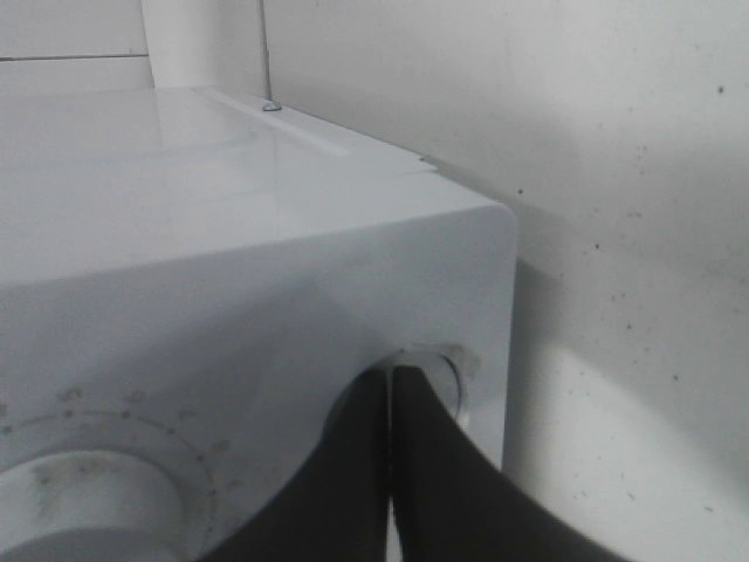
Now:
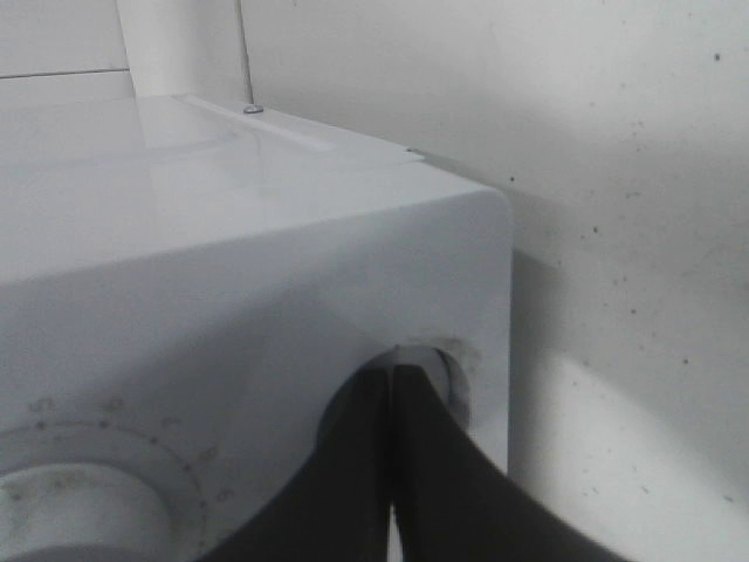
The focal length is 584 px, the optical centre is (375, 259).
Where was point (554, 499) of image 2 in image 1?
[546, 500]
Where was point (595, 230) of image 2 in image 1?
[597, 246]
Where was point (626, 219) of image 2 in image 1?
[627, 238]
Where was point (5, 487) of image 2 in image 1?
[34, 471]
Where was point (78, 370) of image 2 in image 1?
[104, 364]
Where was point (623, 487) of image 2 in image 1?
[612, 493]
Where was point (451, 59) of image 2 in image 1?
[465, 70]
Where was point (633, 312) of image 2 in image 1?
[630, 327]
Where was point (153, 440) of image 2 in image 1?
[170, 431]
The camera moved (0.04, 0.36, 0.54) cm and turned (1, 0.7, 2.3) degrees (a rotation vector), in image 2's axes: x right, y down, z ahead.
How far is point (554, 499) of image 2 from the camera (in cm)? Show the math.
Match in image 1: (546, 500)
Lens distortion: small
Without the rotation = (546, 500) rotated by (-1, -0.7, -2.3) degrees = (549, 504)
Shift in x = 549 - 554 = -5 px, too small to triangulate
Estimated depth ≈ 14.8 cm
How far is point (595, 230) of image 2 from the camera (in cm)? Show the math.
Match in image 1: (597, 246)
Lens distortion: small
Without the rotation = (597, 246) rotated by (-1, -0.7, -2.3) degrees = (588, 248)
Shift in y = 248 - 230 = 18 px
Pixels from centre = 248 - 259 = -11 px
Depth = (focal length * move down - pixels from centre * move ahead) / shift = (584 * 0.36 - (-11) * 0.54) / 18 = (210.24 - (-5.94)) / 18 = 216.18 / 18 = 12.0 cm
